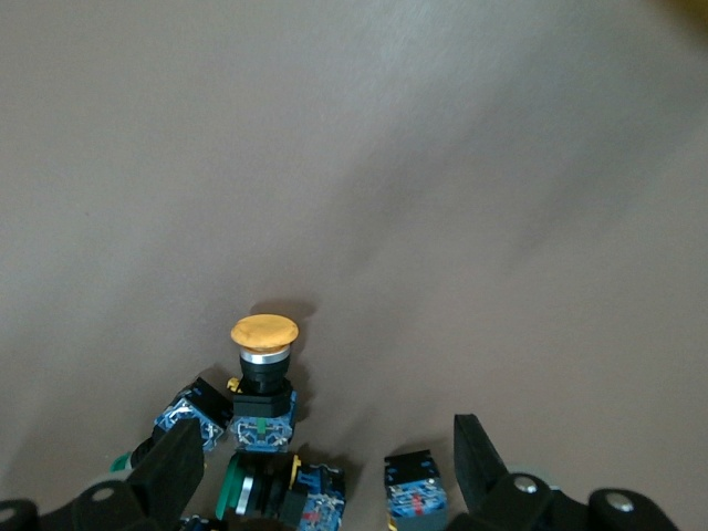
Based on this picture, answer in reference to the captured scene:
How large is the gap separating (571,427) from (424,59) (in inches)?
9.89

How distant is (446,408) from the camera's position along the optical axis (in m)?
0.281

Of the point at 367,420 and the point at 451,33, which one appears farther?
the point at 367,420

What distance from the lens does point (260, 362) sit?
9.46 inches

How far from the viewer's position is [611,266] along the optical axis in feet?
0.857

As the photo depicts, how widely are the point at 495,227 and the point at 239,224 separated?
153 mm

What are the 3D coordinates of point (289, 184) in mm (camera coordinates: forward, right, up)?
(251, -39, 49)

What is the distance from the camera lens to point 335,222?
0.255m

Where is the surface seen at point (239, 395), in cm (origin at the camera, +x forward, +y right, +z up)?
(24.9, -6.8, -7.5)

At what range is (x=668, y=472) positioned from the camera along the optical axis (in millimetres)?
291

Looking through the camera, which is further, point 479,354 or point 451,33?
point 479,354

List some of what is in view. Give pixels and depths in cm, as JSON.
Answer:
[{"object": "yellow-capped button", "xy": [263, 333], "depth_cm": 24.2}]

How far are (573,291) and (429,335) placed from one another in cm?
9.3

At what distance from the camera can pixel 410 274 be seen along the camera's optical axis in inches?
10.31

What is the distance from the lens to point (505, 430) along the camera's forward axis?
0.933ft

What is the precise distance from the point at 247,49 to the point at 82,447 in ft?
0.907

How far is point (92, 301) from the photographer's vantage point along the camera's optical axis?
0.265 m

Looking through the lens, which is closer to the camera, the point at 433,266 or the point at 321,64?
the point at 321,64
